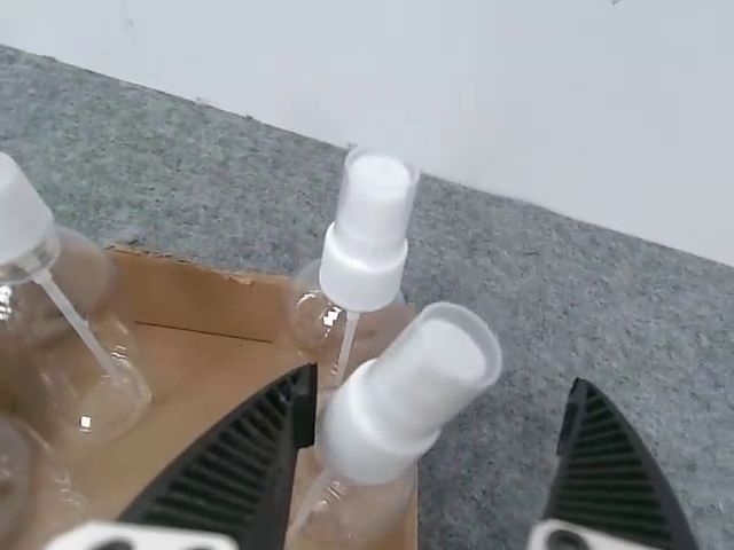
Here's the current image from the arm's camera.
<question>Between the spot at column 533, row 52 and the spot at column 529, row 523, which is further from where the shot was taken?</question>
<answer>The spot at column 533, row 52.</answer>
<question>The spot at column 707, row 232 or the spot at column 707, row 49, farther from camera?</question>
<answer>The spot at column 707, row 232.</answer>
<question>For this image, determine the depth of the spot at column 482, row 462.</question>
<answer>Approx. 9.6 in.</answer>
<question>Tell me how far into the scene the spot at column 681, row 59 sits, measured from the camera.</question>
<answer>Approx. 10.4 in.</answer>
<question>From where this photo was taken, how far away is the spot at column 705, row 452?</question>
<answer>Approx. 10.7 in.</answer>
